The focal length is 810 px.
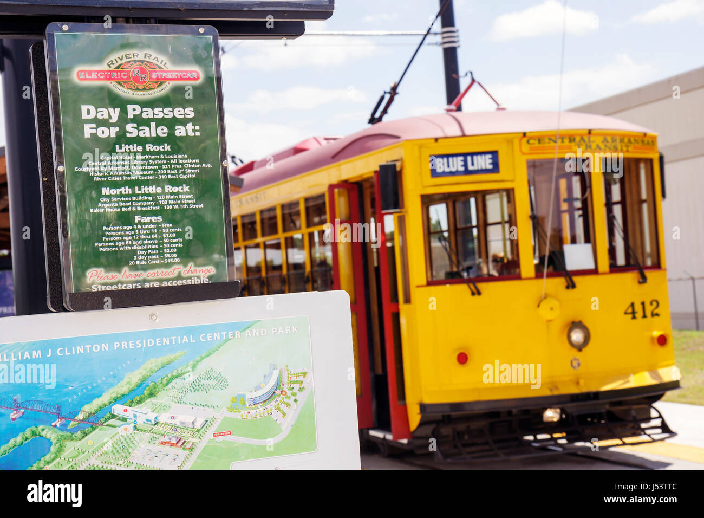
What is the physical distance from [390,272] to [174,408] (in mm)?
5047

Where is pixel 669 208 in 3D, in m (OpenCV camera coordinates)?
(8.59, -1.37, 22.06)

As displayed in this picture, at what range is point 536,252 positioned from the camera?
22.3 ft

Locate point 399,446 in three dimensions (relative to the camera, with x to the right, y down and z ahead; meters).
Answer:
(0.44, 1.75, 7.59)

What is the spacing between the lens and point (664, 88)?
21.8m

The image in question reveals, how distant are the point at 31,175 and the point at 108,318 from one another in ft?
2.70

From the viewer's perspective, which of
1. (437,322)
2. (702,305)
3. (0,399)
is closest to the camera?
(0,399)

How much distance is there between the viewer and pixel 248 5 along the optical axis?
7.54 ft

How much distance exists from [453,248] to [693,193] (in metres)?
16.6

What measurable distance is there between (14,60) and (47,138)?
69cm

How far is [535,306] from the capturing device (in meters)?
6.71

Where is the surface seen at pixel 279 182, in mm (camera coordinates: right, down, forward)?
(-765, -799, 8555)

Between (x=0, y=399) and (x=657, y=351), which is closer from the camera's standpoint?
(x=0, y=399)

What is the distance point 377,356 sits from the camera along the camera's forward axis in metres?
7.41

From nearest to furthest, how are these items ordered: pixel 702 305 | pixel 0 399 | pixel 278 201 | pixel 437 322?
pixel 0 399, pixel 437 322, pixel 278 201, pixel 702 305

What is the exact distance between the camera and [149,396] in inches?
79.0

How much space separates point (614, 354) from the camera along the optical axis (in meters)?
6.82

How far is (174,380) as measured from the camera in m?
2.03

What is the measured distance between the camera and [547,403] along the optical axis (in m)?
6.57

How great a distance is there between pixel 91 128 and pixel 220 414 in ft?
2.64

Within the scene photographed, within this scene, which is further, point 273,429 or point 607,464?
point 607,464

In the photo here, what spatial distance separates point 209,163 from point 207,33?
1.17ft
